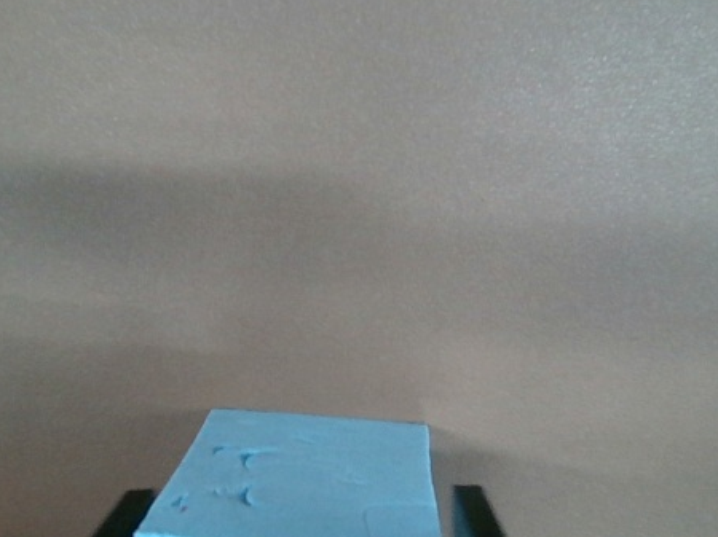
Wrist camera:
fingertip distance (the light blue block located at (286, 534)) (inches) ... 2.0
